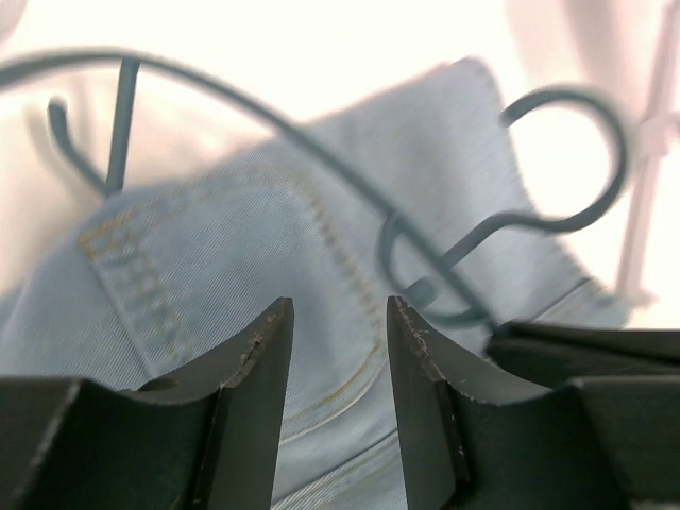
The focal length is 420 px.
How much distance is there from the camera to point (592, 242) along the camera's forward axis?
371mm

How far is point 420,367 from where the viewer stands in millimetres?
89

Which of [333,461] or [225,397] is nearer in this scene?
[225,397]

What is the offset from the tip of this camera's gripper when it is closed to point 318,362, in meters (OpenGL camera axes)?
(-0.010, -0.039, -0.065)

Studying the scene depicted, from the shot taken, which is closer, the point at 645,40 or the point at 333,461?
the point at 333,461

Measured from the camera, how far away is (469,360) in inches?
3.51

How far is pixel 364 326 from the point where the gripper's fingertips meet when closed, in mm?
87

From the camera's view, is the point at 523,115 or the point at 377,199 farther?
the point at 523,115

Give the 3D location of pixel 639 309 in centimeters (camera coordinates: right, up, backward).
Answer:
(28.4, -5.4, -38.9)

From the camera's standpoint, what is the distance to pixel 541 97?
0.36m

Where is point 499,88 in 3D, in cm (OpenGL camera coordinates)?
(13.1, 13.5, -34.1)

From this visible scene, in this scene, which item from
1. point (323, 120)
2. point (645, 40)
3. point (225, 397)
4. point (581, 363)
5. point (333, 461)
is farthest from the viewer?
point (645, 40)

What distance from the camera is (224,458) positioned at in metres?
0.07

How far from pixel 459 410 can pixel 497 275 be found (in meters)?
0.27

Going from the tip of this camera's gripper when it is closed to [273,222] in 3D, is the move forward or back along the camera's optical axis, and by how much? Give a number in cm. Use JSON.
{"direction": "forward", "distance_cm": 5.6}

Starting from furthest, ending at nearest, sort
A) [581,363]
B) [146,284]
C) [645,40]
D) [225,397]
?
[645,40] > [146,284] > [581,363] > [225,397]

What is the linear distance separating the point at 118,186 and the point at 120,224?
4.4 cm

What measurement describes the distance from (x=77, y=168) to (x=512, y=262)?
0.29 meters

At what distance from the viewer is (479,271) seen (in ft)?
1.00

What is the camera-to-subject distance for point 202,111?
0.23 metres

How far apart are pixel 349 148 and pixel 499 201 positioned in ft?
0.44

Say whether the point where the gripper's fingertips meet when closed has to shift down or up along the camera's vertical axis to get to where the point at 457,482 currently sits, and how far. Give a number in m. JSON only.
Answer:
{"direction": "down", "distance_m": 0.019}

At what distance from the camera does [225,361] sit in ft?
0.29

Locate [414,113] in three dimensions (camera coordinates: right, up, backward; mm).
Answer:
(53, 99, -296)

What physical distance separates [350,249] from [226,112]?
10.4 cm

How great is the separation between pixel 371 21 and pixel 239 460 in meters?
0.29

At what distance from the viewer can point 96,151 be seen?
204 mm
